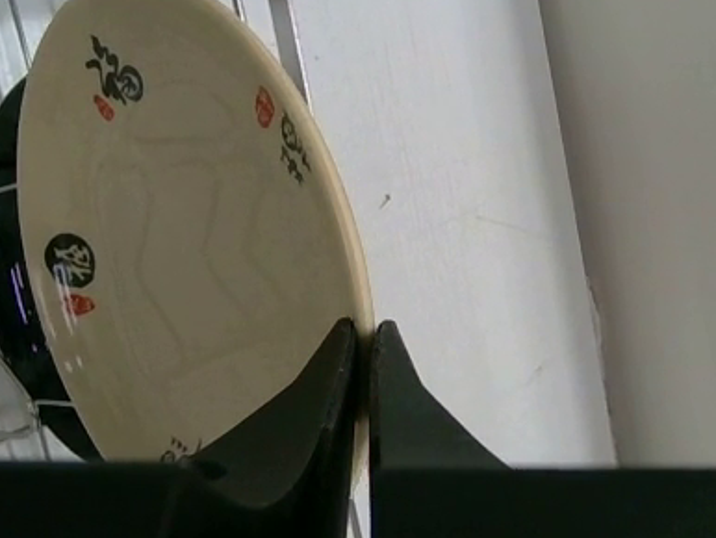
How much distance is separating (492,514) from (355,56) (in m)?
0.404

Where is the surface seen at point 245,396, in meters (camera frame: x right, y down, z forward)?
(-0.029, 0.033, 0.192)

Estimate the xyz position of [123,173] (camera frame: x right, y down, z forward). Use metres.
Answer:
(-0.066, -0.027, 0.207)

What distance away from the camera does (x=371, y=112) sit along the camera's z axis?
0.421 m

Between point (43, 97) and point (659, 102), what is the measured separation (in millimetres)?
380

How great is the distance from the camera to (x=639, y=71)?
1.515 feet

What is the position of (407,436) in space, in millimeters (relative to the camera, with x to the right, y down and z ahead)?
(6, 20, 87)

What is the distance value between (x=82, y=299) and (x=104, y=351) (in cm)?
1.8

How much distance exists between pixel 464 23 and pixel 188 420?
0.343 meters

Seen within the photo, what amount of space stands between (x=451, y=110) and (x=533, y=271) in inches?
5.01

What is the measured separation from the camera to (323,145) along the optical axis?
150 millimetres

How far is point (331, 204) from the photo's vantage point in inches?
5.92

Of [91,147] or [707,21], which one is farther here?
[707,21]

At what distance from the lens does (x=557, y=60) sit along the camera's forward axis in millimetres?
510

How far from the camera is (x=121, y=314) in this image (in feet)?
0.732

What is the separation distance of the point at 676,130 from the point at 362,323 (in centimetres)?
37.9

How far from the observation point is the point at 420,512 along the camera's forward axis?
3.2cm

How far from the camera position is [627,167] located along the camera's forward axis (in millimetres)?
488

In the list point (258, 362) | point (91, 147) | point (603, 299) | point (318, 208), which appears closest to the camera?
point (318, 208)

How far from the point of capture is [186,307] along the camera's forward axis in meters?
0.203

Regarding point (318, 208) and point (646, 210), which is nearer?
point (318, 208)

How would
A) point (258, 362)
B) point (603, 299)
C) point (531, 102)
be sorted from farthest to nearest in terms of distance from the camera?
point (603, 299), point (531, 102), point (258, 362)
